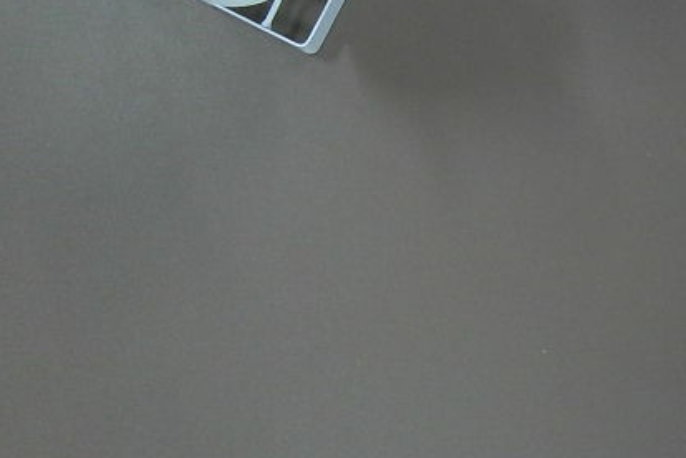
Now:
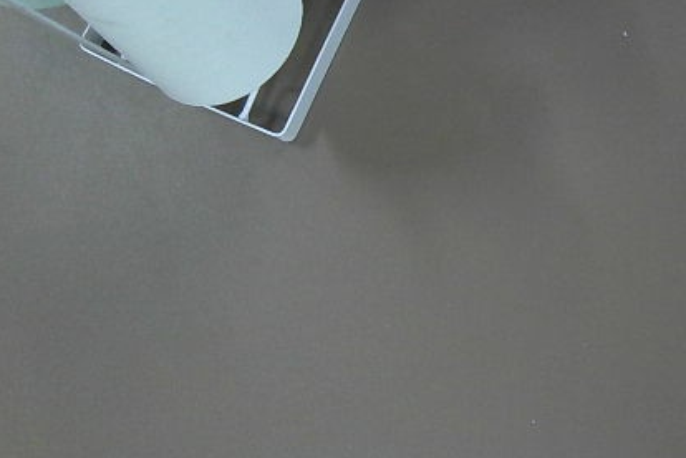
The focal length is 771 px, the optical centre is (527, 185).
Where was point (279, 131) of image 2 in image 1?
[302, 42]
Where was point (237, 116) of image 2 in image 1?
[260, 24]
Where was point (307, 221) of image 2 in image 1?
[326, 136]
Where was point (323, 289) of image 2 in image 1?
[339, 206]
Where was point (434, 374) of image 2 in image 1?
[447, 298]
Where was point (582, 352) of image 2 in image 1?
[597, 287]
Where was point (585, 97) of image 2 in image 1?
[619, 27]
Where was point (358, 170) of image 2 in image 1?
[381, 87]
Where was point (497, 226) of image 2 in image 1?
[520, 154]
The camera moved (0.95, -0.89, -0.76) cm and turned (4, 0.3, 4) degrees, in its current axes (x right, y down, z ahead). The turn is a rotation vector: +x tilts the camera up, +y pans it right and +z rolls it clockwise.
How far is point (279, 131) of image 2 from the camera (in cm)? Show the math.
Same point in image 1: (302, 42)
Lens distortion: small
Without the rotation = (302, 42) rotated by (-4, -0.3, -4) degrees = (292, 113)
Shift in y = 113 − 131 = -18 px
Pixels from centre = 113 − 185 = -72 px
Depth = (focal length × move down − pixels from centre × move ahead) / shift = (771 × (-0.89) − (-72) × (-0.76)) / (-18) = (-686.19 − 54.72) / (-18) = -740.91 / (-18) = 41.2 cm
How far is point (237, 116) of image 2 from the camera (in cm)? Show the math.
Same point in image 1: (260, 24)
Lens distortion: small
Without the rotation = (260, 24) rotated by (-4, -0.3, -4) degrees = (250, 98)
Shift in y = 98 − 116 = -18 px
Pixels from centre = 98 − 185 = -87 px
Depth = (focal length × move down − pixels from centre × move ahead) / shift = (771 × (-0.89) − (-87) × (-0.76)) / (-18) = (-686.19 − 66.12) / (-18) = -752.31 / (-18) = 41.8 cm
